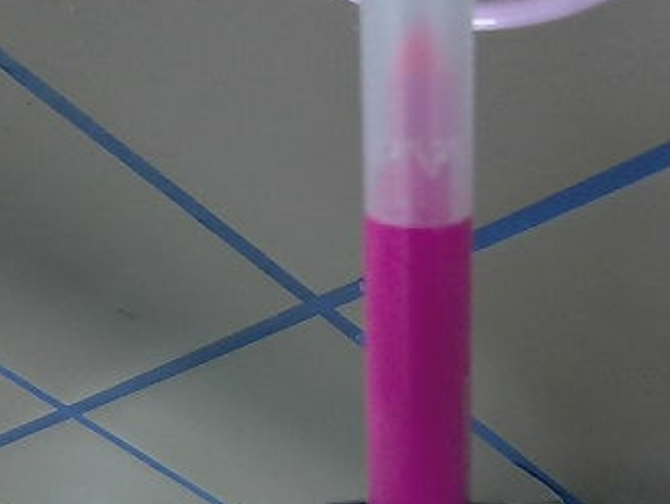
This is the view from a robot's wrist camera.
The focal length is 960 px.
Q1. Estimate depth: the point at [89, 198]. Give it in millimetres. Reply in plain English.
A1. It's about 419 millimeters away.

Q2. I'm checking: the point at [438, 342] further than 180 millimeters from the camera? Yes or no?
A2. no

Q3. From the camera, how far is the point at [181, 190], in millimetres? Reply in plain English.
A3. I'd say 398 millimeters.

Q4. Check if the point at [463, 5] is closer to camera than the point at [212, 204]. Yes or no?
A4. yes

